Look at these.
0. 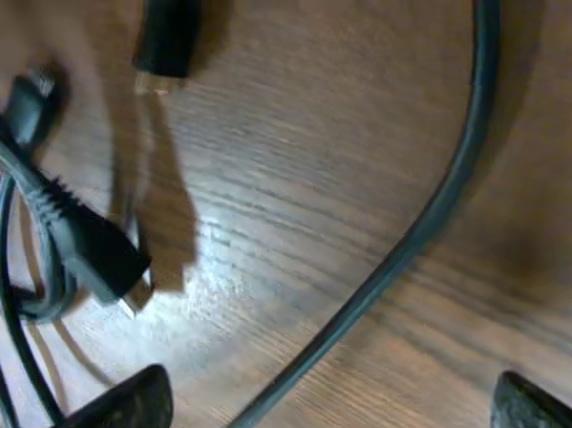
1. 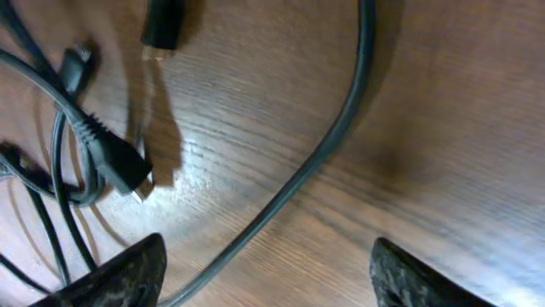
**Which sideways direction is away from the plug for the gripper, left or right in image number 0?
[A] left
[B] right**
B

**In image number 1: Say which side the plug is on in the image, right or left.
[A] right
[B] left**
B

